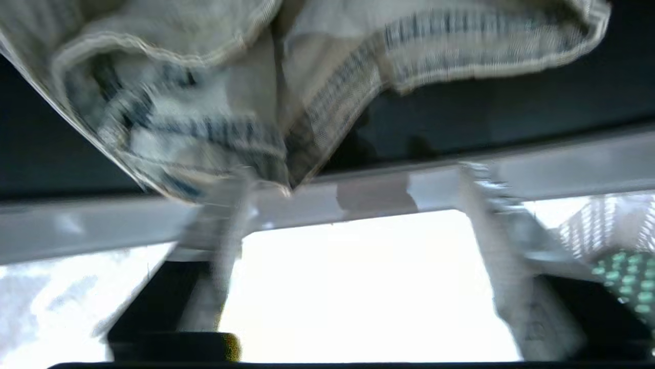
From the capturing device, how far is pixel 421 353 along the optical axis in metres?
0.538

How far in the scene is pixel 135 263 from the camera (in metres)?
0.566

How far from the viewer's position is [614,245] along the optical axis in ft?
1.671

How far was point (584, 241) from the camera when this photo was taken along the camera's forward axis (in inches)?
20.36
